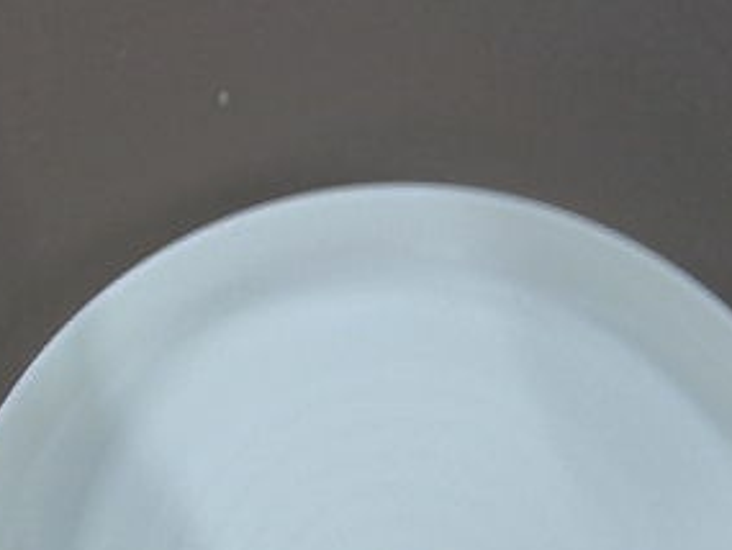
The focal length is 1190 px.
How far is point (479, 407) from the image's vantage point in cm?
24.9

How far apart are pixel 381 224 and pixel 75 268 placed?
0.07 m

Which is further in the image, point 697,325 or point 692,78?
point 692,78

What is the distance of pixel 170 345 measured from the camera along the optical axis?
0.25 m

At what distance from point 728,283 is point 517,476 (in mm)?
62

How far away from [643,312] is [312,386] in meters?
0.07

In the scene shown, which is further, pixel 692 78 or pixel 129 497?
pixel 692 78

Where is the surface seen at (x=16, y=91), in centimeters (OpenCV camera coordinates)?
(-7.7, -4.1, 26.2)

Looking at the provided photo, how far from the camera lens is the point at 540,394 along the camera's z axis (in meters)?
0.25

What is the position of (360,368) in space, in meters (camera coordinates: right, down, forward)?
(-0.001, 0.020, 0.250)

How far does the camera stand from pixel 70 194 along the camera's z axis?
0.849 ft

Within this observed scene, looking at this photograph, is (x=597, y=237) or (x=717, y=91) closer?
(x=597, y=237)

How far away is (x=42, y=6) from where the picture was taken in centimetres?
26.5

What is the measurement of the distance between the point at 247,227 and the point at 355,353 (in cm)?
3.5

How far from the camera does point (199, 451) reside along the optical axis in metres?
0.25

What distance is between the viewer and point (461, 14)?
0.877ft

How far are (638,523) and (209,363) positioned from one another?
9.4 centimetres

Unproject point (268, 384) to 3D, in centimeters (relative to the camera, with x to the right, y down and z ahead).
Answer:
(-2.0, 2.3, 24.8)

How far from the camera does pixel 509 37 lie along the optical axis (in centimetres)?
26.7

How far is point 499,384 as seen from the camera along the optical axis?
0.25 meters
